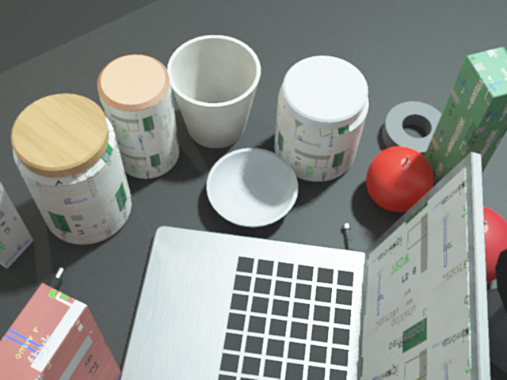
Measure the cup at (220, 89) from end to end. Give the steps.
True span ≈ 11.1 cm
Opposite edges: (201, 37), (239, 138)
Span in pixels = √((239 - 201)² + (138 - 37)²) = 108 px
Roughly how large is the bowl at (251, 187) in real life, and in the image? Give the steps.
True span ≈ 9.0 cm
Opposite edges: (207, 187), (297, 187)
Span in pixels = 297 - 207 = 90 px
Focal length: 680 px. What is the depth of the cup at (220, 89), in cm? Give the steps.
Distance from the camera = focal length · true span / span in pixels = 680 · 11.1 / 108 = 69.9 cm
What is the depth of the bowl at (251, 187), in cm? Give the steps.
Distance from the camera = focal length · true span / span in pixels = 680 · 9.0 / 90 = 68.0 cm
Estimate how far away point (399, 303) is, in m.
0.55
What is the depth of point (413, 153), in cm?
65.8
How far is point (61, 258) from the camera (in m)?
0.66
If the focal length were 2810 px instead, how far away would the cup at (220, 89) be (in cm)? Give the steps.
Distance from the camera = focal length · true span / span in pixels = 2810 · 11.1 / 108 = 288.8 cm
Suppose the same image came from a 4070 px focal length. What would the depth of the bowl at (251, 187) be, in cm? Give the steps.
Distance from the camera = focal length · true span / span in pixels = 4070 · 9.0 / 90 = 407.0 cm
